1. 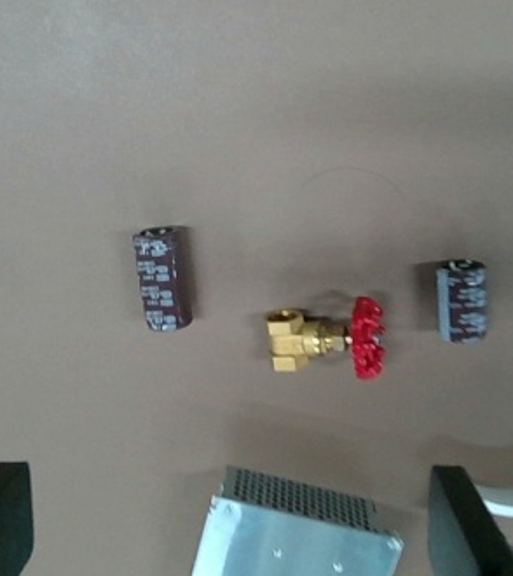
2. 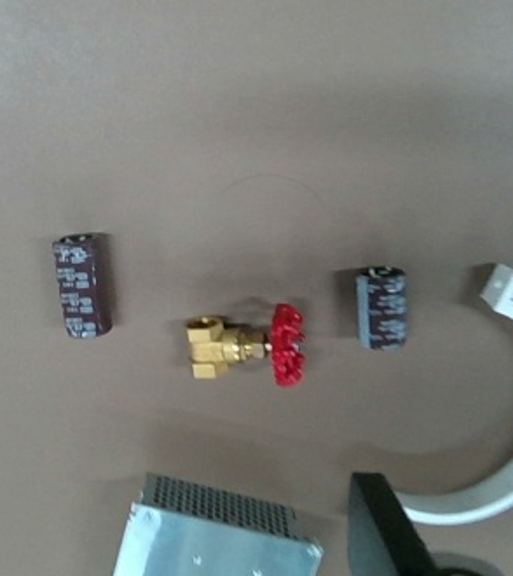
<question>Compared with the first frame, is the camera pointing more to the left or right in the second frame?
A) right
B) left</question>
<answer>A</answer>
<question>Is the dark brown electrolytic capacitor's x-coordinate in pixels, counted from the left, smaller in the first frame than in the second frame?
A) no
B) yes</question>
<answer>A</answer>
